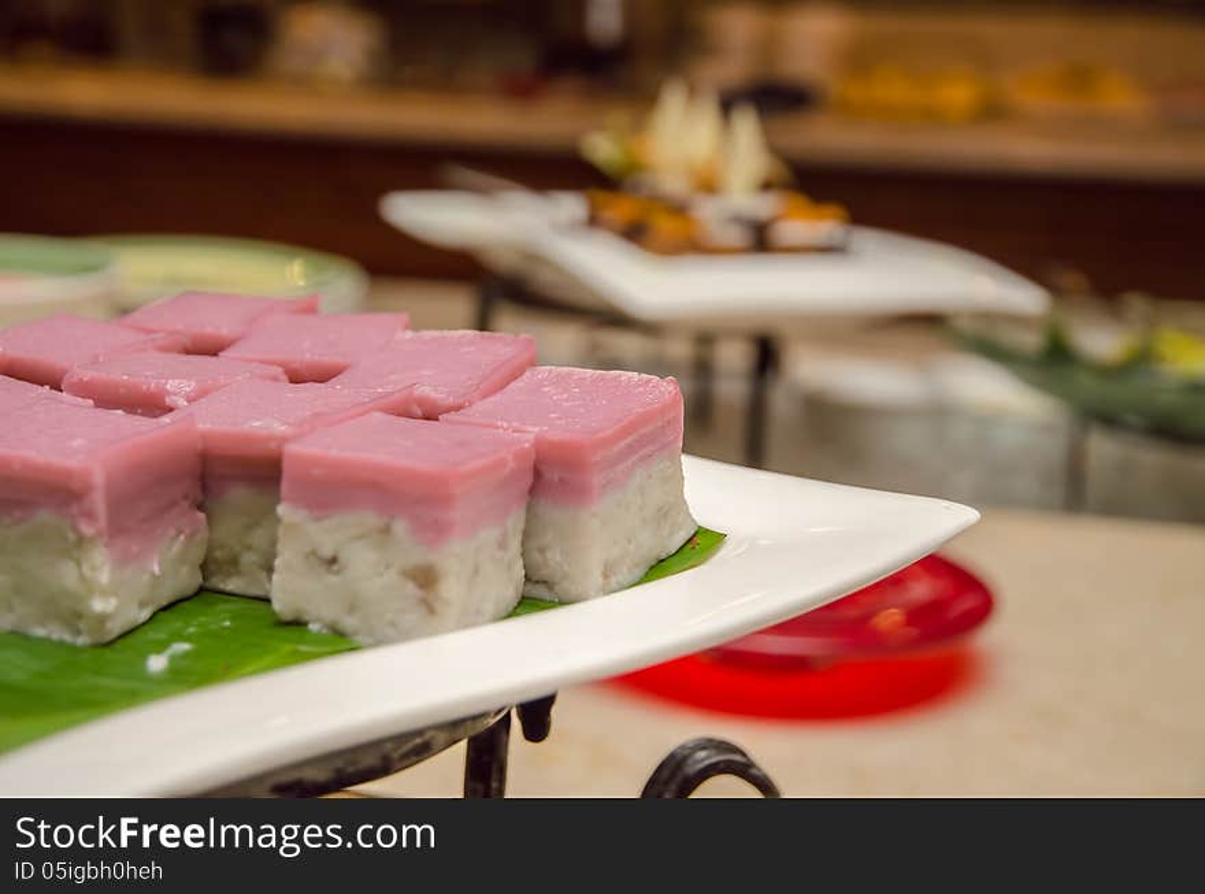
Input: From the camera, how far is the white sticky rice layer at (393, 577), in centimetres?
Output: The range from the camera to the white sticky rice layer at (393, 577) is 44.7 centimetres.
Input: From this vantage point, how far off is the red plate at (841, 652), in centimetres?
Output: From the viewpoint of this photo, the red plate at (841, 652) is 63.9 centimetres away.
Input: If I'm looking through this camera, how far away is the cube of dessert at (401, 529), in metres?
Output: From where the picture was taken, the cube of dessert at (401, 529) is about 0.447 metres away.
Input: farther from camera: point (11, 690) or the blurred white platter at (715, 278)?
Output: Of the pair point (11, 690) and the blurred white platter at (715, 278), the one farther out is the blurred white platter at (715, 278).
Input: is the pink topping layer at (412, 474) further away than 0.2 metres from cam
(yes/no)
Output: Yes.
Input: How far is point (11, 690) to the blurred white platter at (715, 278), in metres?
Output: The distance of point (11, 690) from the blurred white platter at (715, 278) is about 0.716 metres.
